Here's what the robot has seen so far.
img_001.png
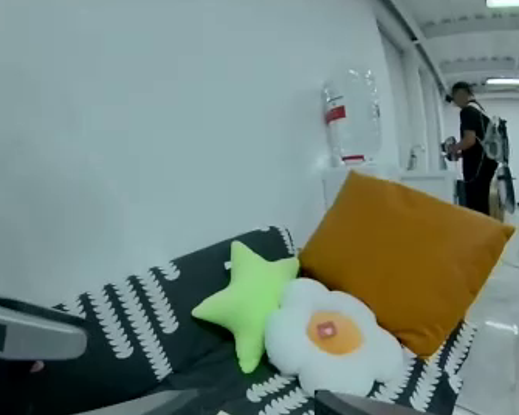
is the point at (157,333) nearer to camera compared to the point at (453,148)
Yep.
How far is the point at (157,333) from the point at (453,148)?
Best guess: 297.4 centimetres.
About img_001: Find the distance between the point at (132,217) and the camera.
The point at (132,217) sits about 59.4 centimetres away.
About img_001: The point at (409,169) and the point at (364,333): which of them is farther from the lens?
Farther: the point at (409,169)
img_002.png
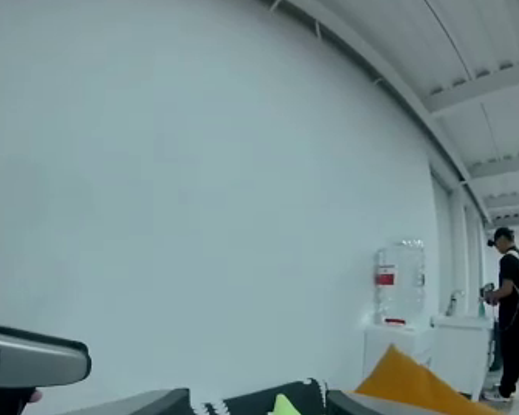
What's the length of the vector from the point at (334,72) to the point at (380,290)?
Just about 145.8 centimetres.
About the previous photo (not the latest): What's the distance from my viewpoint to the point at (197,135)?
That's 74.6 centimetres.
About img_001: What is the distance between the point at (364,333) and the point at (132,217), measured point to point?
My estimate is 66.3 centimetres.
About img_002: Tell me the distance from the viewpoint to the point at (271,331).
I'd say 76.9 centimetres.
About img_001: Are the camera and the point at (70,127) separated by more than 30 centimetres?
Yep.
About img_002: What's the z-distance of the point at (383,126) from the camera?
It's 180.1 centimetres away.
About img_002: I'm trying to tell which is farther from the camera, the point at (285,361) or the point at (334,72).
The point at (334,72) is the farther one.
